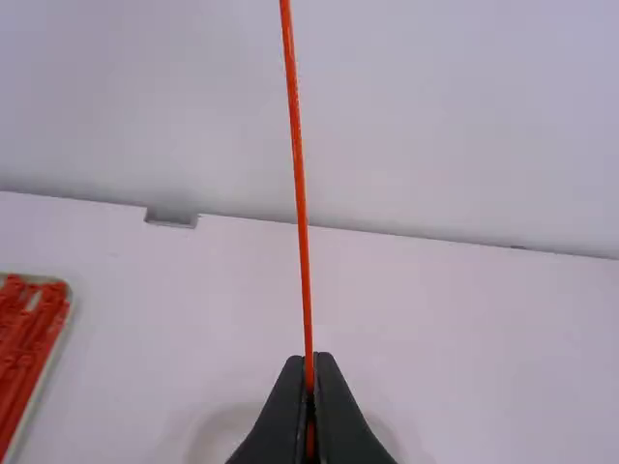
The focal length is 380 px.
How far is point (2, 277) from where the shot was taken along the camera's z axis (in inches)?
14.90

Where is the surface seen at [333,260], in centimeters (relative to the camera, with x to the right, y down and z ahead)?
(3.1, 3.3, 51.9)

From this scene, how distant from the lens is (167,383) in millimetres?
354

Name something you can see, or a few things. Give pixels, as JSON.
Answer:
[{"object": "cable tie", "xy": [298, 193]}]

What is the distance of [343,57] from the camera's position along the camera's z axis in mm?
415

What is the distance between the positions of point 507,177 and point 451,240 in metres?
0.137

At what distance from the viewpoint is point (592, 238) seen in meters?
0.676

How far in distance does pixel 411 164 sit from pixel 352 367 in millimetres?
283

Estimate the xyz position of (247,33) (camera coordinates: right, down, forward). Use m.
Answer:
(-0.066, -0.210, 0.389)

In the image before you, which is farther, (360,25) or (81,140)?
(81,140)

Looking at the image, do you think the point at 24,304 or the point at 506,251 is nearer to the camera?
the point at 24,304

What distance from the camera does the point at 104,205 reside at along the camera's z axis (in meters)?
0.491

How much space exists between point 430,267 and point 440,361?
0.505 feet

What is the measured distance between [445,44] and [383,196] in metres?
0.215

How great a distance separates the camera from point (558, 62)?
0.440m

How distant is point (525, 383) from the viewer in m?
0.451

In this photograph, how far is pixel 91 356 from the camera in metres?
0.354

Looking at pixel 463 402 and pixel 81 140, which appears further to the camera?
pixel 81 140
